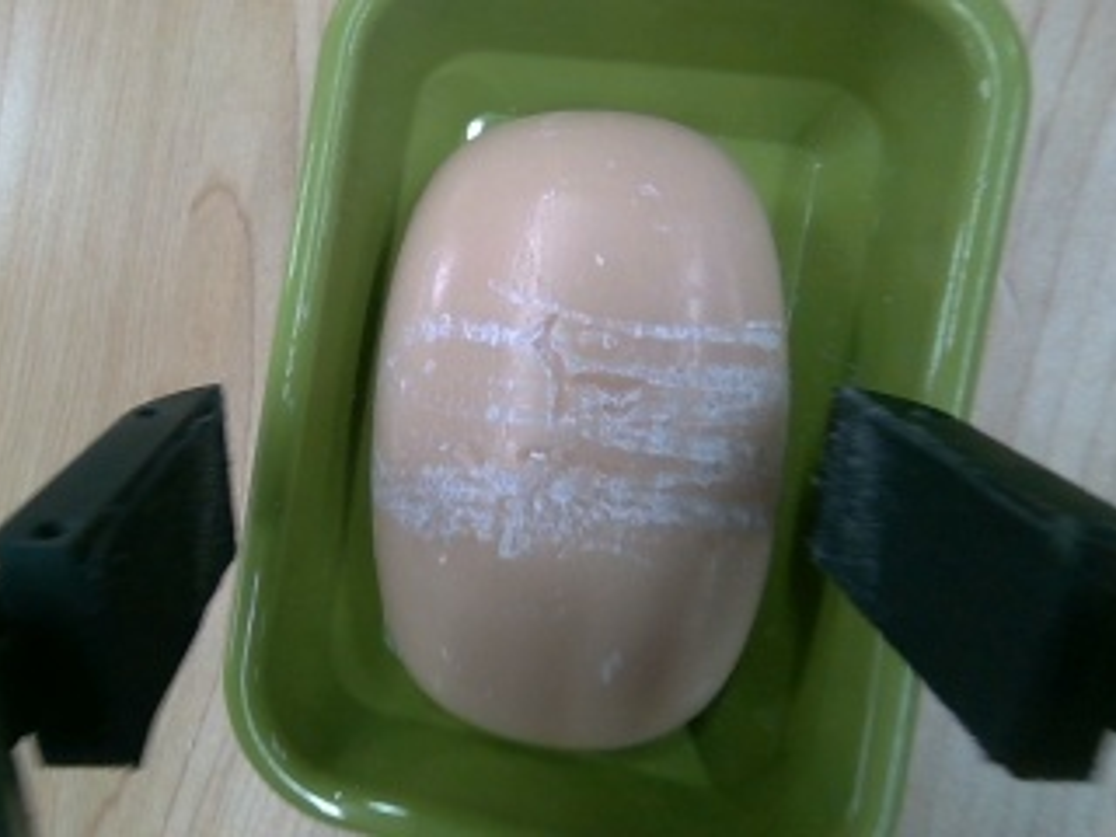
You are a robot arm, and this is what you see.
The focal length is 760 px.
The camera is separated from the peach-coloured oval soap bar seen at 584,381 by 9.7 cm.
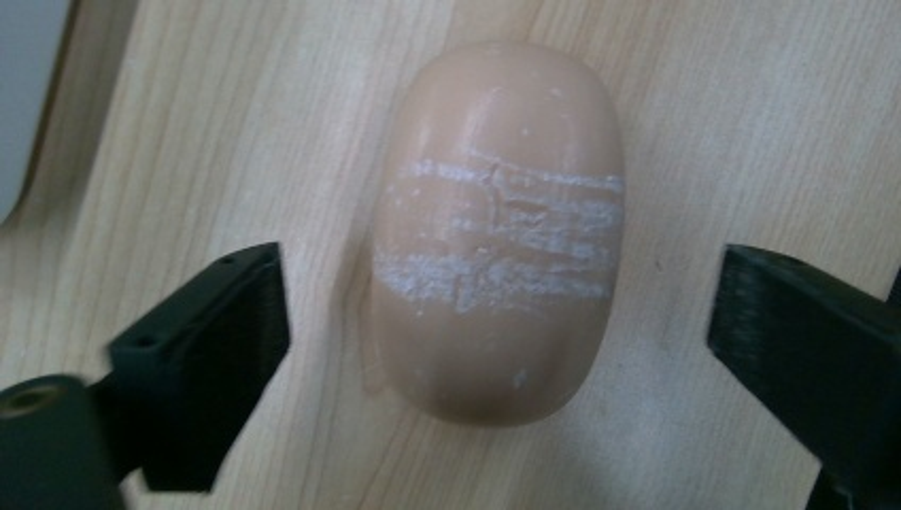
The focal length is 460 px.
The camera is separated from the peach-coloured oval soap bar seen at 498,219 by 9.8 cm.
